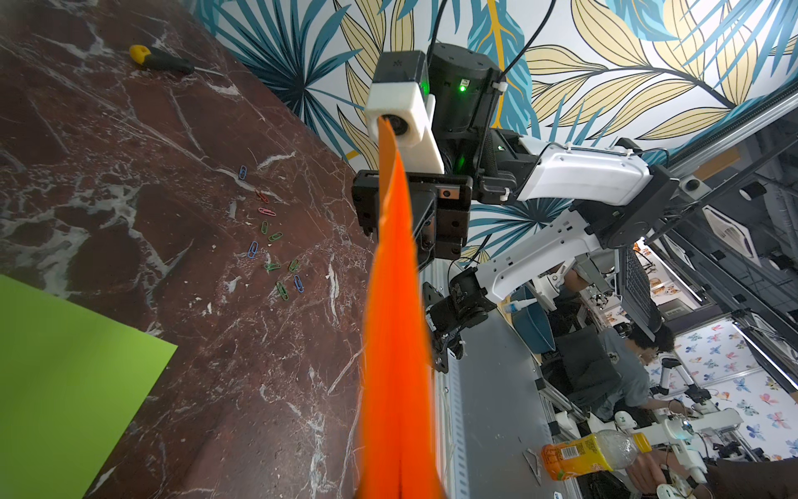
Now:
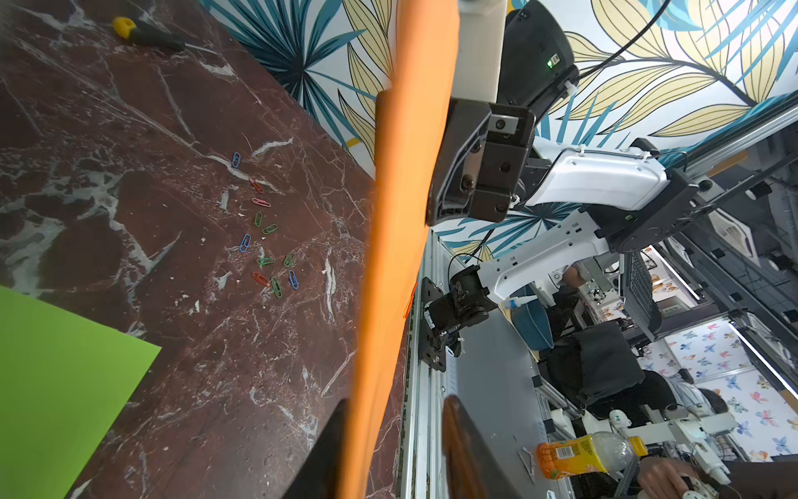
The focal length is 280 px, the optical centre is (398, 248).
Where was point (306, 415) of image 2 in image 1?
[313, 412]
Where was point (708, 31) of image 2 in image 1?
[684, 40]
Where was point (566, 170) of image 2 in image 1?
[554, 165]
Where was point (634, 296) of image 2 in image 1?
[631, 295]
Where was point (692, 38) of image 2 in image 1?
[669, 47]
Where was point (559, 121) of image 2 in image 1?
[549, 128]
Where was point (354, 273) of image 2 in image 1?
[356, 278]
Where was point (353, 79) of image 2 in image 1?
[351, 95]
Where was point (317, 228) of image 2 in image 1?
[320, 235]
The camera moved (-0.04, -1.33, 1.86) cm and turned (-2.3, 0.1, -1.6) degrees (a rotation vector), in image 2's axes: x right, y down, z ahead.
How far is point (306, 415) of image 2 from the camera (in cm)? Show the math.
In image 1: (313, 412)
Lens distortion: small, but non-square pixels can throw off triangulation
Depth by eye ≈ 32.0 cm
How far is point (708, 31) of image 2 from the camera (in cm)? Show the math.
In image 1: (684, 40)
Lens distortion: small, but non-square pixels can throw off triangulation
Depth by eye ≈ 52.2 cm
